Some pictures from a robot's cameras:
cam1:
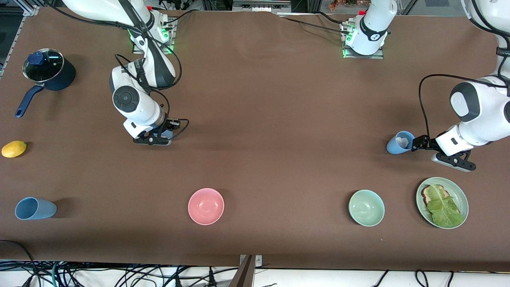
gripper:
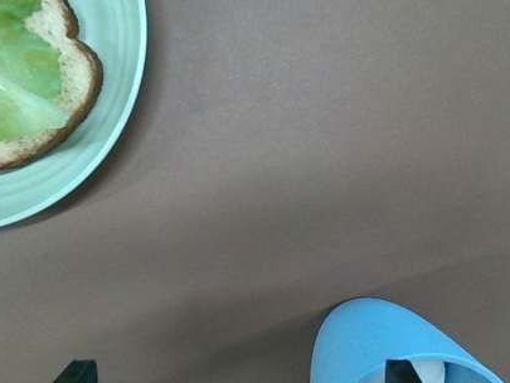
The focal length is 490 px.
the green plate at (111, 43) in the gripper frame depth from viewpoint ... 10.0 inches
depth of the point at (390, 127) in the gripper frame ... 10.4 inches
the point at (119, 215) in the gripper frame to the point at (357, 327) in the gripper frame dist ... 5.5 inches
